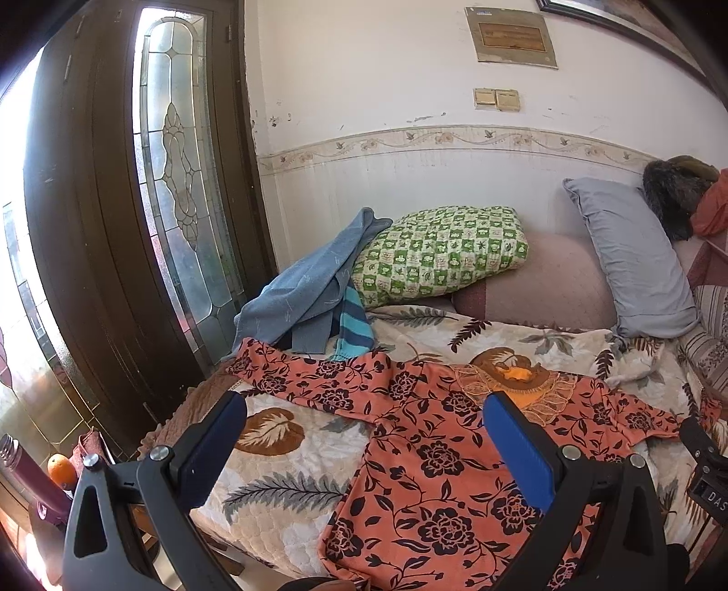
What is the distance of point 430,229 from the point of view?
797 millimetres

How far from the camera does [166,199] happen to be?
73.6cm

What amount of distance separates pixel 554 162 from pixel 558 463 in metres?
1.114

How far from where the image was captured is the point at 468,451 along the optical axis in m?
0.390

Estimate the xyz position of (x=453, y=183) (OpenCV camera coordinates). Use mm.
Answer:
(342, -489, 939)

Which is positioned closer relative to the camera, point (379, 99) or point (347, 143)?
point (379, 99)

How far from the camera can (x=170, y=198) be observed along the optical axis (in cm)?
75.0

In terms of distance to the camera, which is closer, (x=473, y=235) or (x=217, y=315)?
(x=473, y=235)

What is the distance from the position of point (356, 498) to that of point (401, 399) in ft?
0.696

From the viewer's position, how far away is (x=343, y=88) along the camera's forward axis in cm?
88.6

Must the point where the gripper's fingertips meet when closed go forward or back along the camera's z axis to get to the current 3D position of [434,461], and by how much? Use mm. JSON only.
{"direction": "forward", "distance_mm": 245}

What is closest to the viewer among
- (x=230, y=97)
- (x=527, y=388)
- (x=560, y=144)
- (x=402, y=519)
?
(x=402, y=519)

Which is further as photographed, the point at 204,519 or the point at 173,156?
the point at 173,156

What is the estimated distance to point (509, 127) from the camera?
75.0cm

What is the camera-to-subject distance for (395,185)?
1.028 metres

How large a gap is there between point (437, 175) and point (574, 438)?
3.153ft

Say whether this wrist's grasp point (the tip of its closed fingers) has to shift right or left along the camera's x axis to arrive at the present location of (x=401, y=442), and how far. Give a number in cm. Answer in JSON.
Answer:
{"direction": "right", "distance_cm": 6.1}

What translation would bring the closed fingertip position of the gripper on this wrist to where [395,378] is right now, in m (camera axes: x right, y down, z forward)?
(0.066, 0.098, 0.428)

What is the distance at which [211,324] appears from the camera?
1.013 meters

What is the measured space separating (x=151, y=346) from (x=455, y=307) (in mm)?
1016

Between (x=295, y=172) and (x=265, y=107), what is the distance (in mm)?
403

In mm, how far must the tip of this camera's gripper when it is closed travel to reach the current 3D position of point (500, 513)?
342

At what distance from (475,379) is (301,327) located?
0.441 meters

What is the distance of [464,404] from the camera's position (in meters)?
0.473

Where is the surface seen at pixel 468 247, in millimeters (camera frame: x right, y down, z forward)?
(286, -178, 702)

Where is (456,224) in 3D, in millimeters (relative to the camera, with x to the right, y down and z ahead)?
(278, -265, 773)

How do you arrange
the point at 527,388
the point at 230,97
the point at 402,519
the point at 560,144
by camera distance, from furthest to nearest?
the point at 230,97 > the point at 560,144 > the point at 527,388 > the point at 402,519
